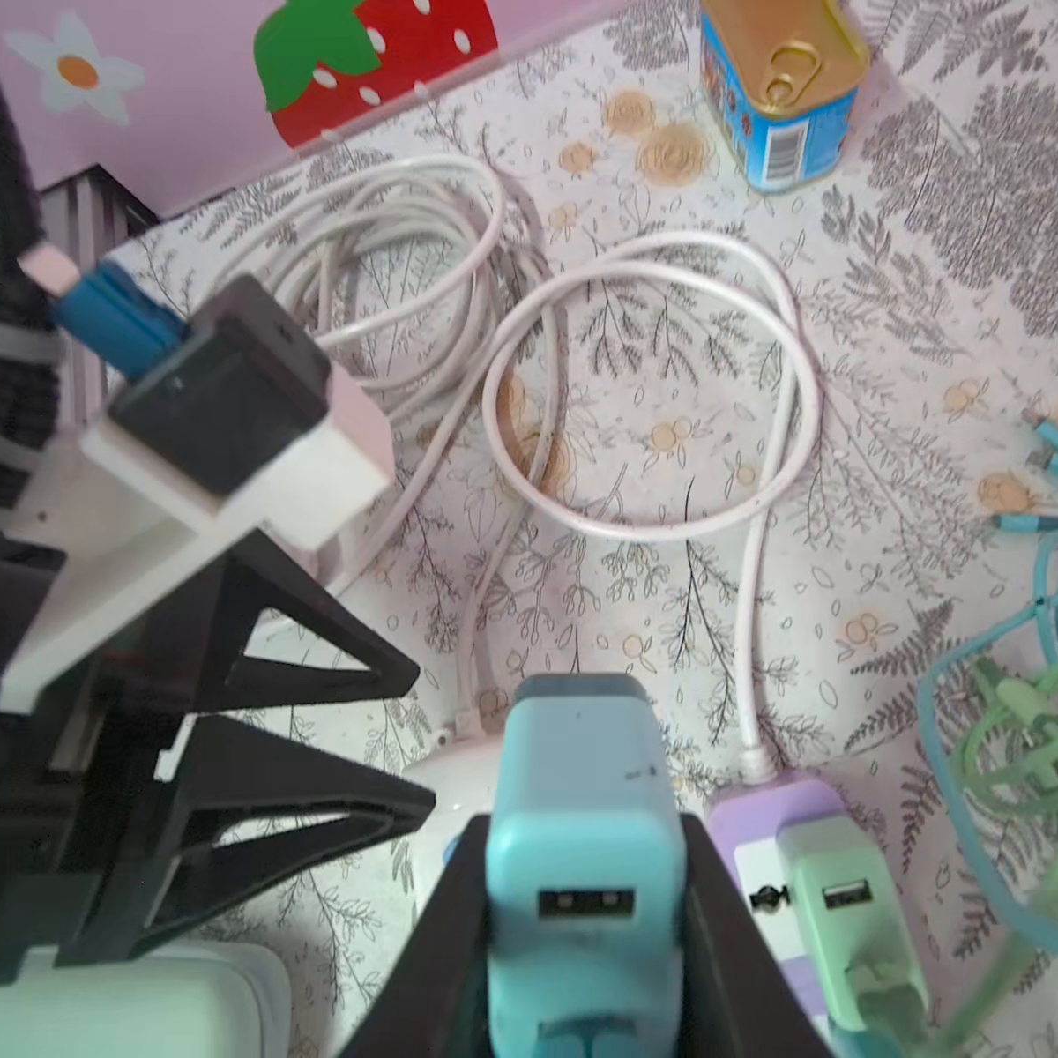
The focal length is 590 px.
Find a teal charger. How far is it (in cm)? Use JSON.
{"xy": [587, 831], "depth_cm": 7.5}
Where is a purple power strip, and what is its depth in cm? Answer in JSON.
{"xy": [751, 813], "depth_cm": 21.0}
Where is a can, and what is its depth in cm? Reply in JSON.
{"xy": [786, 56], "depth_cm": 27.4}
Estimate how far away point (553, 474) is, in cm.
29.2
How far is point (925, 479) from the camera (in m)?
0.260
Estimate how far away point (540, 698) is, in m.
0.103
